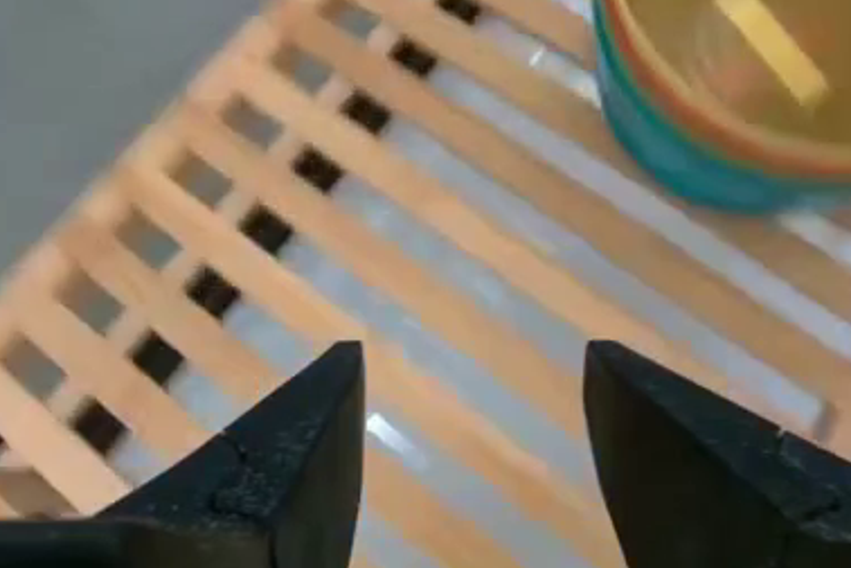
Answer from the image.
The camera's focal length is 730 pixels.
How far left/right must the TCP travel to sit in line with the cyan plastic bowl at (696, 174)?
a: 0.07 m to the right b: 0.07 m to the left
a
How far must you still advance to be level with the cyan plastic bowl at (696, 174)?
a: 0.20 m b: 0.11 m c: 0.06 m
b
